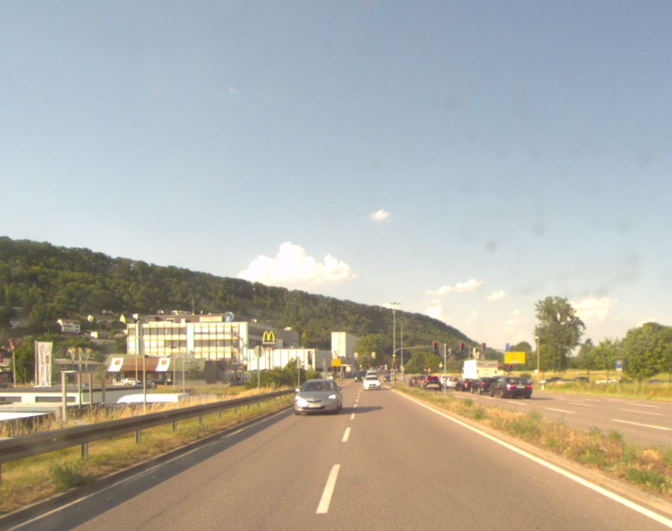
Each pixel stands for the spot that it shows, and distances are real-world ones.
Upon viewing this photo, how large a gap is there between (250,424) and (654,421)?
14021 millimetres

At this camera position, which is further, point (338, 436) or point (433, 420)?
point (433, 420)

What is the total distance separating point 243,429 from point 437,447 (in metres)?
7.61

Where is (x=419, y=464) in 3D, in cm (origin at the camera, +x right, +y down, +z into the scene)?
(150, 357, 812)

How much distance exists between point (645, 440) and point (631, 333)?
194 feet

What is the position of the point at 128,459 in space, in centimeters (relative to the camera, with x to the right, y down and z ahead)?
(-398, 370, 912)

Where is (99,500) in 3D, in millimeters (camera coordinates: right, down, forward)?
(-3384, 3340, 6702)

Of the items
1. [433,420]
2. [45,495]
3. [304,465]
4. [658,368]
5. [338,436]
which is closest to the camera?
[45,495]

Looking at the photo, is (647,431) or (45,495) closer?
(45,495)

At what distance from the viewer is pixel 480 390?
36.2 m

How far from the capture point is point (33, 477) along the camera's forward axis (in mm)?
7619

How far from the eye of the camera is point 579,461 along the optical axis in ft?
22.8

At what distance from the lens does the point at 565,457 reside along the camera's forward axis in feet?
24.4

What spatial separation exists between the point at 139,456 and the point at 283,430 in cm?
585

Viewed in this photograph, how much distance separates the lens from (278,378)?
1695 inches

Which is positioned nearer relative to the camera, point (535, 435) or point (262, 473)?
point (262, 473)

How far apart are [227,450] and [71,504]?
16.2 ft

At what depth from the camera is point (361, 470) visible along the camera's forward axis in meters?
7.85

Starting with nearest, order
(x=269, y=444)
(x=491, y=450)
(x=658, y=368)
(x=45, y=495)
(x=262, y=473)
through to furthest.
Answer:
(x=45, y=495) → (x=262, y=473) → (x=491, y=450) → (x=269, y=444) → (x=658, y=368)

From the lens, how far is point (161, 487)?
289 inches

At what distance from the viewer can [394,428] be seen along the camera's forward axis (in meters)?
13.9

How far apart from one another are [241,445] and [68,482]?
5446 millimetres

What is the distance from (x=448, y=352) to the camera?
23563 millimetres
